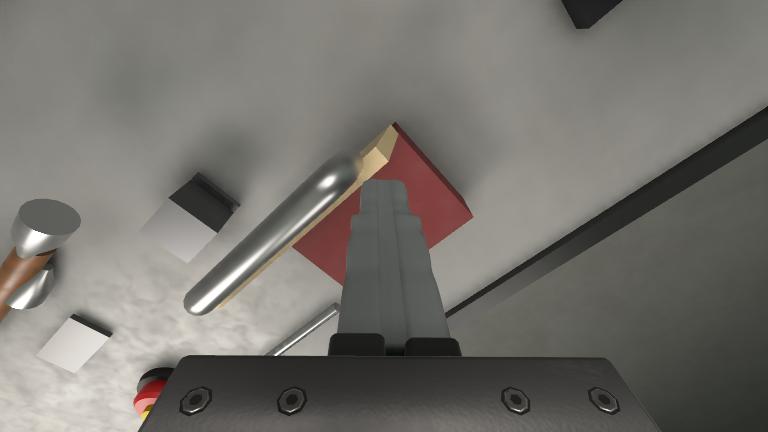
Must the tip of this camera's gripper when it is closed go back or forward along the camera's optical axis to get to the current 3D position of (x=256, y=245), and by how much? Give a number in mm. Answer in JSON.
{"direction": "forward", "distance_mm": 22}

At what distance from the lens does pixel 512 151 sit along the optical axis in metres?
0.392

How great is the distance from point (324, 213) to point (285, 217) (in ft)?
0.140

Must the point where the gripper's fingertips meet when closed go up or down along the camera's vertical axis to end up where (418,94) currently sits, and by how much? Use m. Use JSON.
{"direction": "up", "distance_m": 0.121}

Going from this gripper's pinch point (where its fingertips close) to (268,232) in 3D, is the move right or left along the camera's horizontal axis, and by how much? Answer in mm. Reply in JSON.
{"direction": "left", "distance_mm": 65}

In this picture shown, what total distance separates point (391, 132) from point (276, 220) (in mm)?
149

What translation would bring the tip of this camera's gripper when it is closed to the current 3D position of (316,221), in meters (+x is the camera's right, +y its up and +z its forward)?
(-0.046, -0.015, 0.057)

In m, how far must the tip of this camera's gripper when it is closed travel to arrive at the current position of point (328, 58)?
0.235

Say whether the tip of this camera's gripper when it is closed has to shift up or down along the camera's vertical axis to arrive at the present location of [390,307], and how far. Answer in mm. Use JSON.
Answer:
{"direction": "down", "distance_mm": 35}

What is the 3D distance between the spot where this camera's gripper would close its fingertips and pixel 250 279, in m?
0.141

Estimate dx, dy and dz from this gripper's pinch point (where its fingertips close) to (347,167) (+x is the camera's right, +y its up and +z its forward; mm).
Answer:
(-19, 15, 11)

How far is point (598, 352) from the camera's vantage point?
1.730 meters

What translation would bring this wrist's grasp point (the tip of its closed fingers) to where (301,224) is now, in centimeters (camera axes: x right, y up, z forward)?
(-4.6, -1.6, 1.7)

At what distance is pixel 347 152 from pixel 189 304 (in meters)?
0.141

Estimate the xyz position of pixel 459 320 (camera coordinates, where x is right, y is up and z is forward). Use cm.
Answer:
(11.7, -16.1, 50.9)

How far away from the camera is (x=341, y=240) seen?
0.385 meters

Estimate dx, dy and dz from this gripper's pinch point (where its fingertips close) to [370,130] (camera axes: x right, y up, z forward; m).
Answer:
(-0.015, 0.086, 0.208)

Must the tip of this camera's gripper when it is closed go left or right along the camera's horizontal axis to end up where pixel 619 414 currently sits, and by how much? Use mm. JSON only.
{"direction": "right", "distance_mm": 39}

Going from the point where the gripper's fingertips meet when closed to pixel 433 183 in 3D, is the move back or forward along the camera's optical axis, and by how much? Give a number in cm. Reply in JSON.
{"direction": "forward", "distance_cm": 18.5}

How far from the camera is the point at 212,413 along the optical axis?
0.168ft
